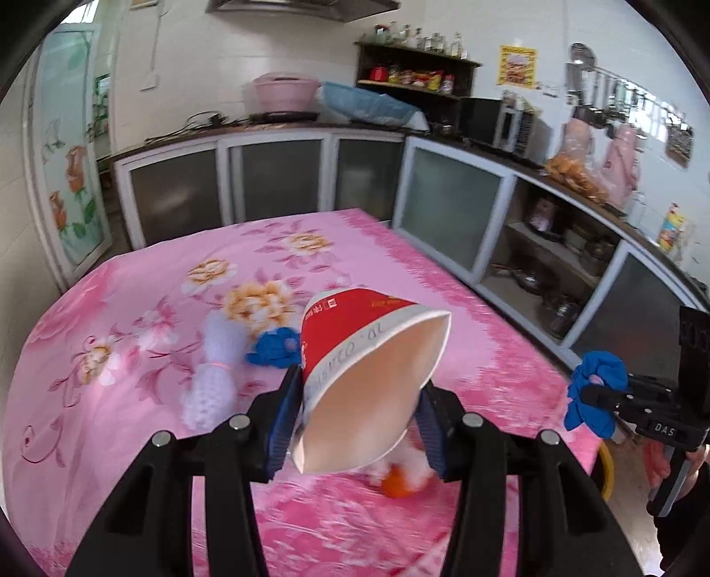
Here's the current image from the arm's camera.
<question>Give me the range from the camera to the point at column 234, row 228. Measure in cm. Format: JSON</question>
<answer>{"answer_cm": 53.8}</answer>
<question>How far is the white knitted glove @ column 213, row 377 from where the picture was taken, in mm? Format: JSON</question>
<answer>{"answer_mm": 228}</answer>
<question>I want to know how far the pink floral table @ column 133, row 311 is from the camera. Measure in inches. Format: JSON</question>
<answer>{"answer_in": 12.5}</answer>
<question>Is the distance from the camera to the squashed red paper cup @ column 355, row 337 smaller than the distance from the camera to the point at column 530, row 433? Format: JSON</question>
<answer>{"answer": true}</answer>
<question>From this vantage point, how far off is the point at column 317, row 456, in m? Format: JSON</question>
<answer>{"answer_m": 0.104}</answer>
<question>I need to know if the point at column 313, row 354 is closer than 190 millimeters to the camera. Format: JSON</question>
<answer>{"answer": true}</answer>
